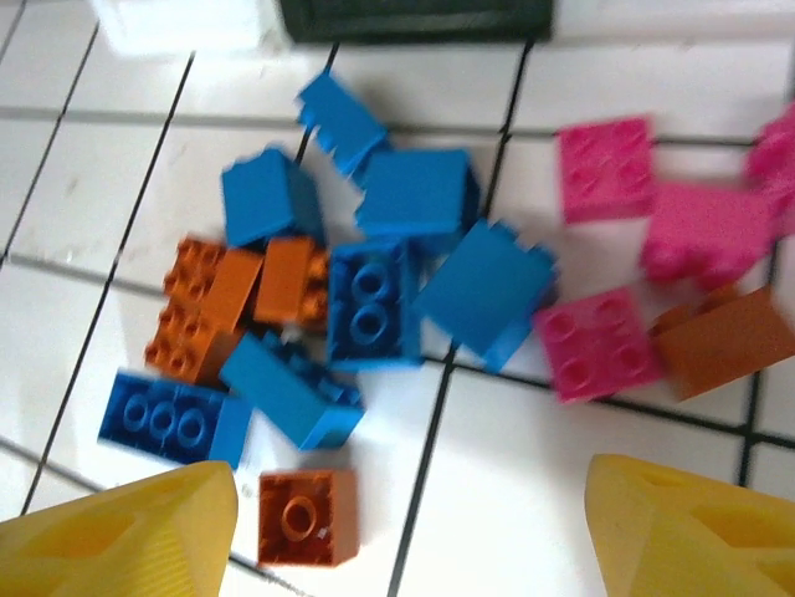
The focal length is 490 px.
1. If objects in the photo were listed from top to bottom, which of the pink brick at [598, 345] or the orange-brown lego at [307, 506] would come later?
the orange-brown lego
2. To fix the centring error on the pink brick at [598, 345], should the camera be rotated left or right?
right
